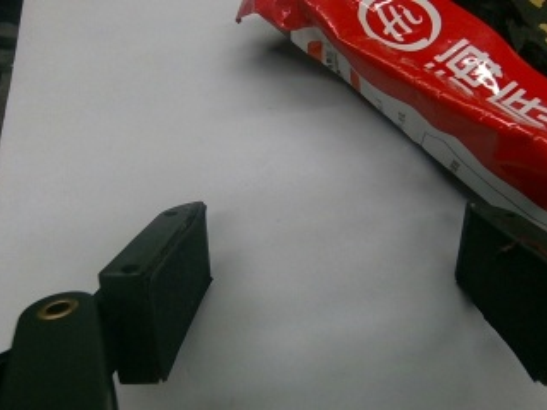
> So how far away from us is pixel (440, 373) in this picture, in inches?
About 4 inches.
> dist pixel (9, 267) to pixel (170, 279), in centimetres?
About 8 centimetres.
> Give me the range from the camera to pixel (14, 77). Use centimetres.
About 16 centimetres.
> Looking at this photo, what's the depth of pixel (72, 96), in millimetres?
About 151 millimetres.
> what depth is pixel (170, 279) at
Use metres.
About 0.07 metres.
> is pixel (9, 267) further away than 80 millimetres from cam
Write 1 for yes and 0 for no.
1
